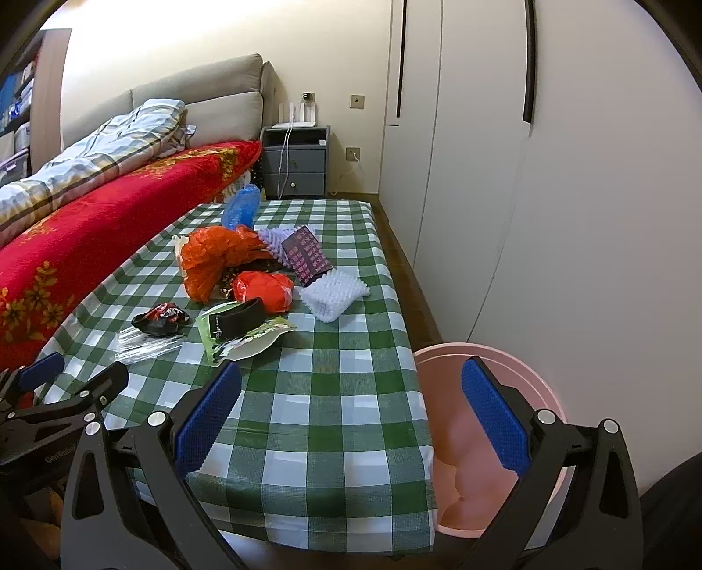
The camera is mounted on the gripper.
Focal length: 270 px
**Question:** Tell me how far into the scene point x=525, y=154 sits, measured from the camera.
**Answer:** 31 centimetres

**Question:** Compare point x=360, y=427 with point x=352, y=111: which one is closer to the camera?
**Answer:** Point x=360, y=427

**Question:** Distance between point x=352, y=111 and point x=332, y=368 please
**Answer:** 158 centimetres

